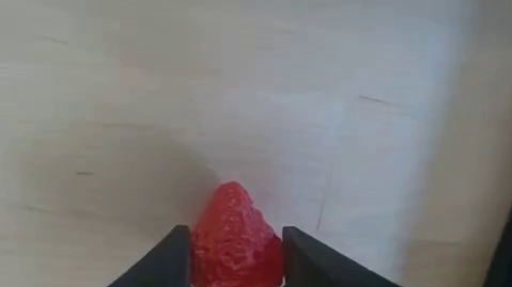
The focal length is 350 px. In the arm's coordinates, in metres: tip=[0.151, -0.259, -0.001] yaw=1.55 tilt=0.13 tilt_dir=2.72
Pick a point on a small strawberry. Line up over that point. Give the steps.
Small strawberry: at (237, 259)
Spot straight below the gripper: (238, 252)
Error right in the image ≈ -0.001 m
Error up in the image ≈ 0.003 m
Image right, in the arm's axes = (cos(yaw), sin(yaw)) = (cos(1.55), sin(1.55)) = (0.021, 1.000)
Image up, in the arm's axes = (-sin(yaw), cos(yaw)) = (-1.000, 0.021)
Move = error right × image right + error up × image up = -0.001 × (0.021, 1.000) + 0.003 × (-1.000, 0.021) = (-0.003, -0.001) m
New position = tip + move = (0.151, -0.259) + (-0.003, -0.001) = (0.148, -0.260) m
Distance to move = √((-0.003)² + (-0.001)²) = 0.003 m
Lined up already (within 0.02 m)? 0.003 < 0.02, so yes
